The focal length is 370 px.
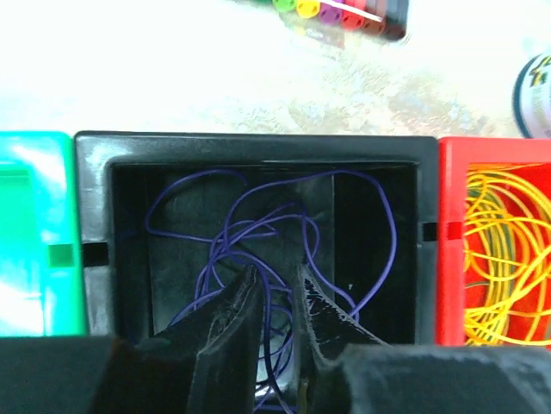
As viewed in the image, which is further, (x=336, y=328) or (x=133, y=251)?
(x=133, y=251)

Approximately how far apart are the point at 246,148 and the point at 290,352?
0.131m

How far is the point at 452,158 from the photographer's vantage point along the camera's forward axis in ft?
0.431

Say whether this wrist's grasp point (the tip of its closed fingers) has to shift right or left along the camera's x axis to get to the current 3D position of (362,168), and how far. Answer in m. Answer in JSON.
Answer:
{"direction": "right", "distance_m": 0.034}

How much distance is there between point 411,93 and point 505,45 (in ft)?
0.250

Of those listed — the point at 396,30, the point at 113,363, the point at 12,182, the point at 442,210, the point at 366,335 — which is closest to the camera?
the point at 113,363

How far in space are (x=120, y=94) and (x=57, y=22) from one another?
40 millimetres

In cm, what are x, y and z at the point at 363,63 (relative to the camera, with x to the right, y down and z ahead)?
(5.0, -8.1, 20.7)

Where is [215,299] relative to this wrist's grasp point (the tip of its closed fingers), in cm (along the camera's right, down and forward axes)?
(-1.7, -0.1, -4.5)

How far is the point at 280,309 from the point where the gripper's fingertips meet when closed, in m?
0.057

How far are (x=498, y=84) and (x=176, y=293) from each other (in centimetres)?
23.1

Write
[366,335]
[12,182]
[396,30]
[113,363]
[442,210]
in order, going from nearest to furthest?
[113,363] → [366,335] → [442,210] → [12,182] → [396,30]

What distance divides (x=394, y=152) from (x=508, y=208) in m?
0.131

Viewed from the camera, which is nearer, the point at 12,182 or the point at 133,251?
the point at 133,251

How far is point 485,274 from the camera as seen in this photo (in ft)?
0.717

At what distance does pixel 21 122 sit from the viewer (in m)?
0.174

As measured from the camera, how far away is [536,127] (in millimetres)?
221

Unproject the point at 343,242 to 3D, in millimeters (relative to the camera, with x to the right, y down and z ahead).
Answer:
(36, 19, 195)

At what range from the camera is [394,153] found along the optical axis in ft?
0.421

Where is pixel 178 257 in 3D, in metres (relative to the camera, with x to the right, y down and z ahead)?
(-0.048, 0.025, 0.189)

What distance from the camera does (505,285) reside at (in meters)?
0.220

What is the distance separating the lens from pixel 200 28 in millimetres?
187

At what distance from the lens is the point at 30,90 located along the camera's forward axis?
17.4 cm

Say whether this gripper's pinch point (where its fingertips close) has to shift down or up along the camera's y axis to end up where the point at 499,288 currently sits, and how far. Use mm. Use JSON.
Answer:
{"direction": "down", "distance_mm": 25}

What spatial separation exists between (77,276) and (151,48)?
4.80 inches

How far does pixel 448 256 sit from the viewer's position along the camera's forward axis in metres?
0.134

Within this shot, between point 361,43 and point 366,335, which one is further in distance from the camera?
point 361,43
